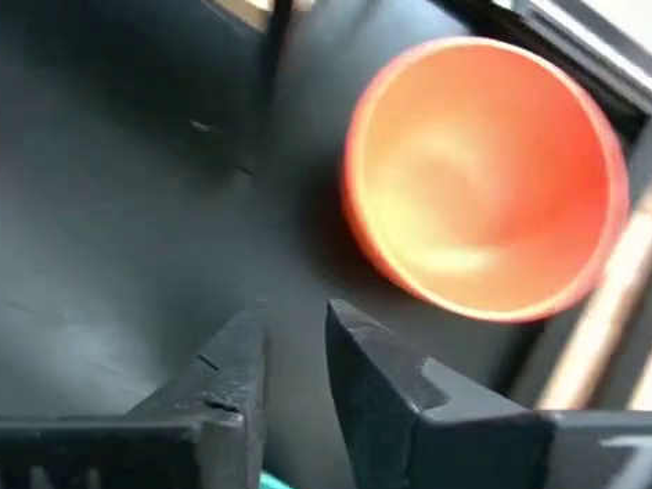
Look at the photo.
(1) How big is the sideways gap from the hand to the red bowl seen at (485, 187), and which way in centimeters? Reply in plain English.
Solution: The lateral shift required before the jaws line up with the red bowl seen at (485, 187) is 13.2 centimetres right.
(2) Along the approach axis only, how far from the fingertips to the red bowl seen at (485, 187) in centimeters? Reply in plain English.
Solution: In the pointing direction, the distance still to close between the jaws and the red bowl seen at (485, 187) is 19.3 centimetres.
